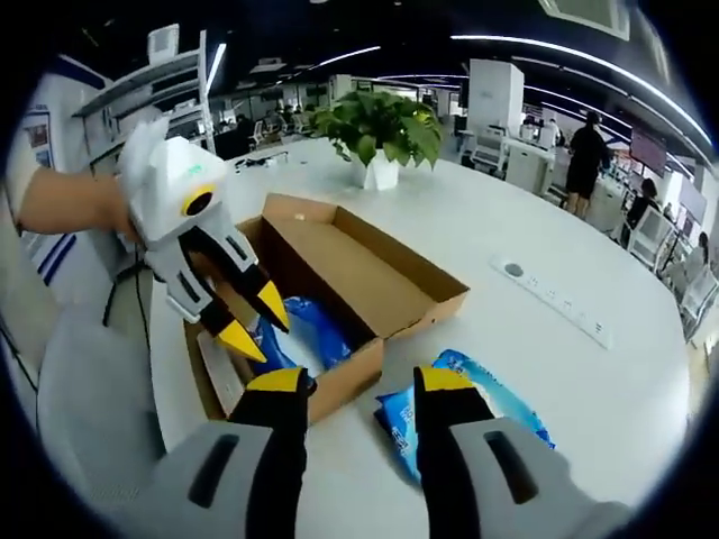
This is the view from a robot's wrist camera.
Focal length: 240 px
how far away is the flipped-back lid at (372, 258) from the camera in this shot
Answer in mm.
366 mm
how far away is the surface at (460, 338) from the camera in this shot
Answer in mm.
276 mm
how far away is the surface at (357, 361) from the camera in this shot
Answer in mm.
172 mm
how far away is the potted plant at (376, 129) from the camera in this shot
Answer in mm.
523 mm
